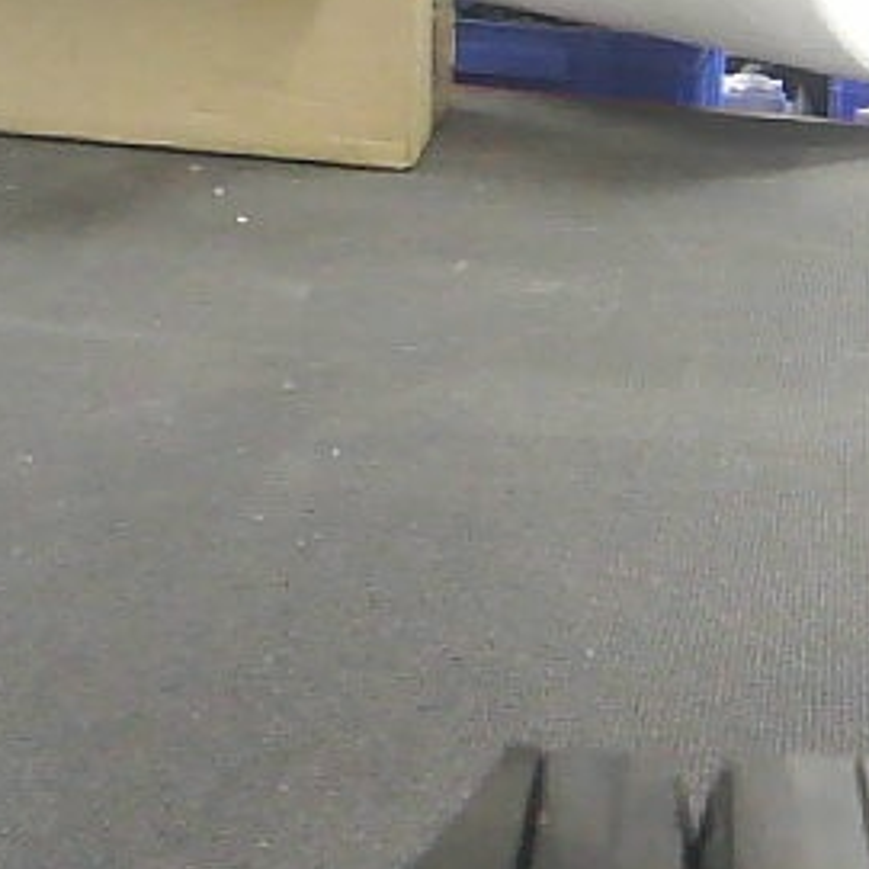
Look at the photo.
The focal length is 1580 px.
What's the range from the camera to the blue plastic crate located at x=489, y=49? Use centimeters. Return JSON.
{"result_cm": 136.6}
